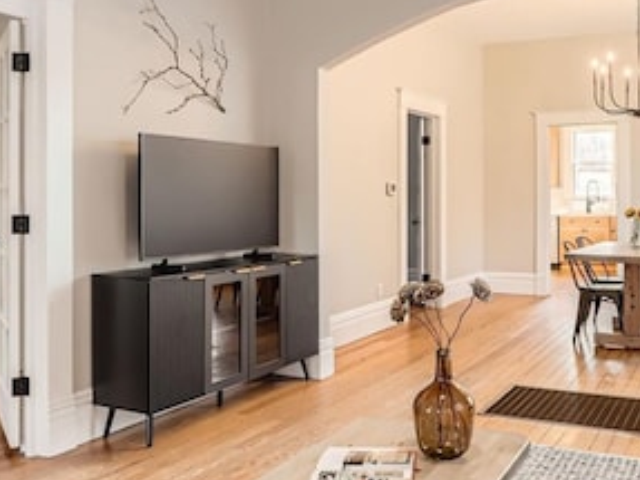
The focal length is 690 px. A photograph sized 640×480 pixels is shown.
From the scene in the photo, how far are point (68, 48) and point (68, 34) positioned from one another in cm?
7

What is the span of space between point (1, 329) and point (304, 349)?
1677 mm

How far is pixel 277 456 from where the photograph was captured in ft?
11.1

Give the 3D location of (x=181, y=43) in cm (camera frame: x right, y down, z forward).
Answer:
(-79, -118, 425)

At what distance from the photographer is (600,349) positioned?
5.15m

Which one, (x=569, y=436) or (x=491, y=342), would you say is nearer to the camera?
(x=569, y=436)

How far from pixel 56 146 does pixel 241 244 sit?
4.15 feet

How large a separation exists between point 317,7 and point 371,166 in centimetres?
182

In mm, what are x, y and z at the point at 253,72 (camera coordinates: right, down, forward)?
(-429, -1145, 4776)

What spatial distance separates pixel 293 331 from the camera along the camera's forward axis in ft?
14.7

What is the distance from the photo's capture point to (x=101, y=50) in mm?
3783

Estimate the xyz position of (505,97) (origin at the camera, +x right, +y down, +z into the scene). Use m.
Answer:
(2.28, -1.76, 8.11)

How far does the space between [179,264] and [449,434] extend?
2563 mm

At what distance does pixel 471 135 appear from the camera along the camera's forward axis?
26.3 feet

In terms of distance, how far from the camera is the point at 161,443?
3.69 metres

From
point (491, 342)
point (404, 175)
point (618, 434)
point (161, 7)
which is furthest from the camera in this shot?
point (404, 175)

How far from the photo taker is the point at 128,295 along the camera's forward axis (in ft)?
11.9

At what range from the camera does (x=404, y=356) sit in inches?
208

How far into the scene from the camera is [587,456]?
3.08 m

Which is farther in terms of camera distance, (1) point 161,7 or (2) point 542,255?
(2) point 542,255

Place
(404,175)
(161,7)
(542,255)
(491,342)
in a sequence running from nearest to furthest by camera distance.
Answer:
(161,7)
(491,342)
(404,175)
(542,255)

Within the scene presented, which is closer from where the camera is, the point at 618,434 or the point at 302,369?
the point at 618,434

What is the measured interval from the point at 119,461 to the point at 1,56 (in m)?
2.11
